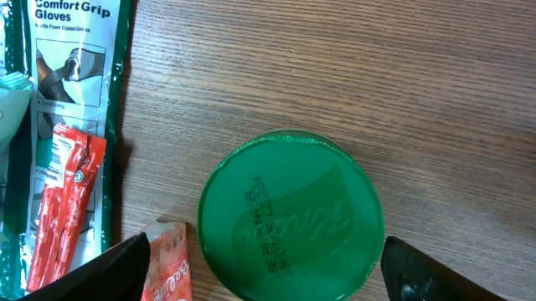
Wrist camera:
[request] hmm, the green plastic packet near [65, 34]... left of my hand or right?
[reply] That's left.
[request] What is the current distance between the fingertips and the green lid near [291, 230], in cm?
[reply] Distance is 1.3 cm.
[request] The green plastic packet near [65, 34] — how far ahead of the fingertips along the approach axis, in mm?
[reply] Something like 114 mm.
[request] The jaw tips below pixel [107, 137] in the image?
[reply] Yes.
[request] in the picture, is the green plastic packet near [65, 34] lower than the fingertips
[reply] No.
